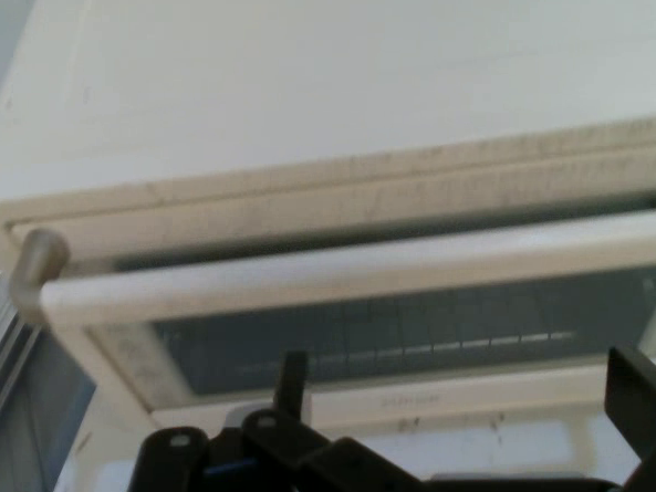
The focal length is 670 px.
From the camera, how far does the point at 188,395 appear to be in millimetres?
486

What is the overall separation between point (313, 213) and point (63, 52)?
189mm

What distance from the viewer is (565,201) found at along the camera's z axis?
34.7 centimetres

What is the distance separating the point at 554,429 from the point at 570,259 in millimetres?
276

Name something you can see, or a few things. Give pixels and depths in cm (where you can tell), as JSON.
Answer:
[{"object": "door glass", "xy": [398, 334]}, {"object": "handle", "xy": [354, 271], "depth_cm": 31.6}]

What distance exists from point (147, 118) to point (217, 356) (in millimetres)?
181

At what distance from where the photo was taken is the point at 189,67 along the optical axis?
38.1 cm

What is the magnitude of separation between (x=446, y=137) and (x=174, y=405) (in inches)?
11.67

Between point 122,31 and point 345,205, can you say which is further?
point 122,31

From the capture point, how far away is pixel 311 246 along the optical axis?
363mm

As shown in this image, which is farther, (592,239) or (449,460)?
(449,460)

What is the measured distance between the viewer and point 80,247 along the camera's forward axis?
0.359 m

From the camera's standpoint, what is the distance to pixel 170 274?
314mm

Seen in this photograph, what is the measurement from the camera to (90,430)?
590mm

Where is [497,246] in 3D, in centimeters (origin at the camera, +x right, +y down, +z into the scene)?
(7.7, 0.0, 30.6)

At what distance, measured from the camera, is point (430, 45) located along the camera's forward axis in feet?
1.194

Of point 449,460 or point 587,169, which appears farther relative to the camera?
point 449,460

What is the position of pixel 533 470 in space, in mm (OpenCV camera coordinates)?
(158, 173, 517)
